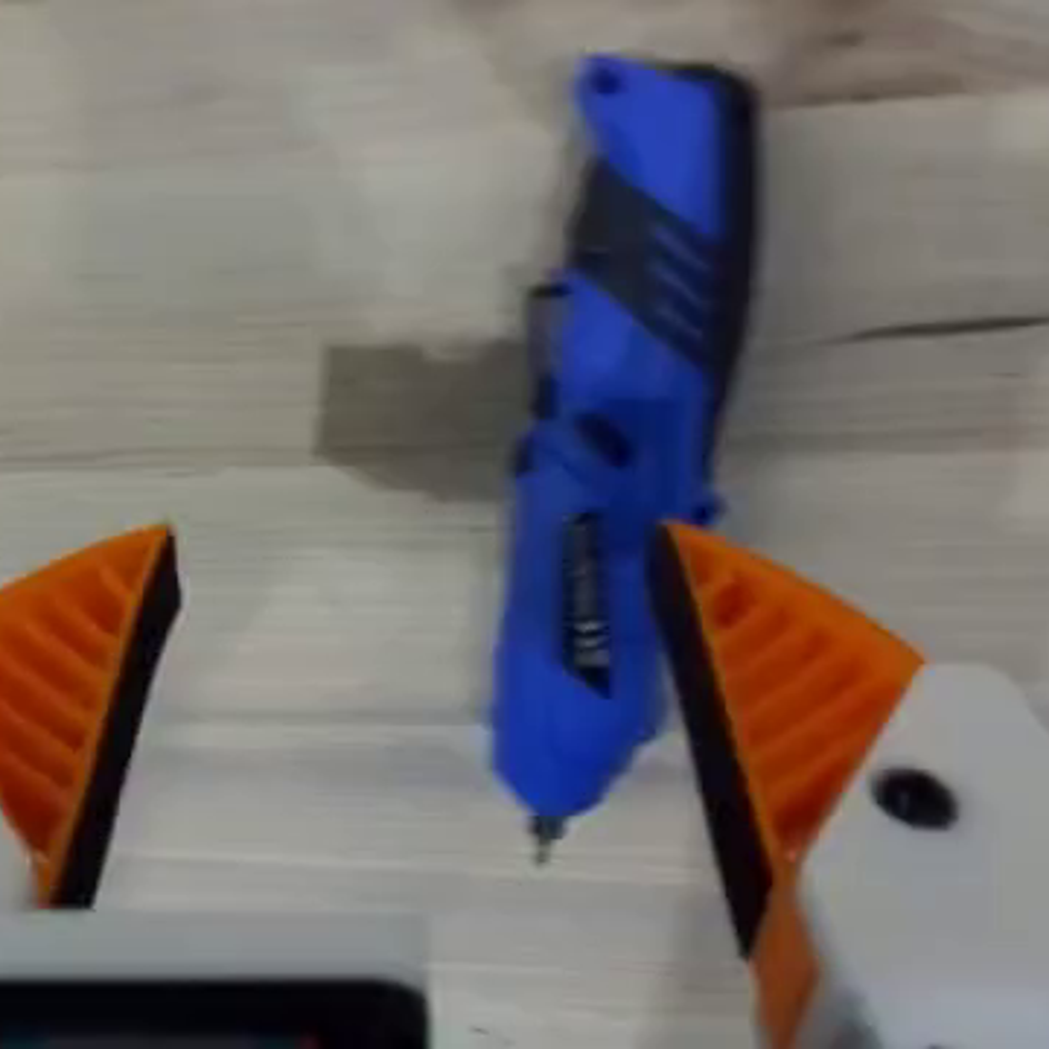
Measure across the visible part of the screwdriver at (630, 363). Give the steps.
Real size: about 21.1 cm
Endpoints: (556, 837), (677, 68)
Size in the image = sqrt((677 - 556)^2 + (837 - 68)^2) = 778 px
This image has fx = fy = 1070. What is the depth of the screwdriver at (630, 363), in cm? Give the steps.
Distance from the camera = focal length * real size / size in the image = 1070 * 21.1 / 778 = 29.0 cm
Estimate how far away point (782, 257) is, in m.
0.284
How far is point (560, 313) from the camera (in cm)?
26.9
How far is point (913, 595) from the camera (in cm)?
30.6
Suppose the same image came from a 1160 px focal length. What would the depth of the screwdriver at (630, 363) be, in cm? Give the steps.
Distance from the camera = focal length * real size / size in the image = 1160 * 21.1 / 778 = 31.5 cm
